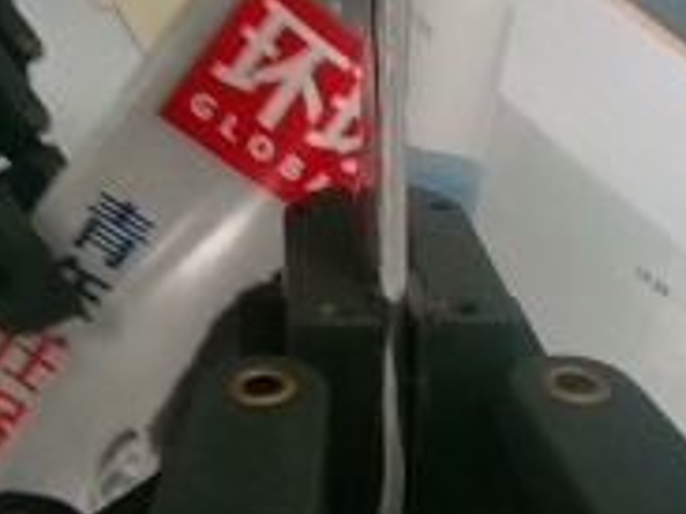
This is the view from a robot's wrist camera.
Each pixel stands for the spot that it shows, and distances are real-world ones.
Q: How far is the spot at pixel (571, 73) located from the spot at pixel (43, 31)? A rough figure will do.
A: about 26 cm
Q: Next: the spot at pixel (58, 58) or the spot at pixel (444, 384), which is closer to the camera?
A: the spot at pixel (444, 384)
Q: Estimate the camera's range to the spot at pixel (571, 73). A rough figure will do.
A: about 41 cm
